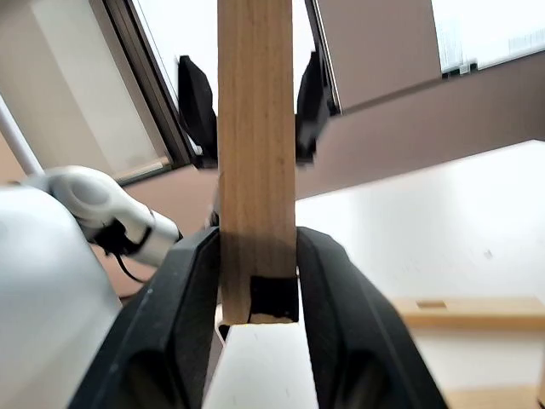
[INFO] depth order the spot at (535,242) vs the spot at (225,180) - farther: spot at (535,242)
[INFO] the spot at (535,242) → the spot at (237,15) length (meters): 0.519
[INFO] the spot at (237,15) distance from viewpoint (meters): 0.108
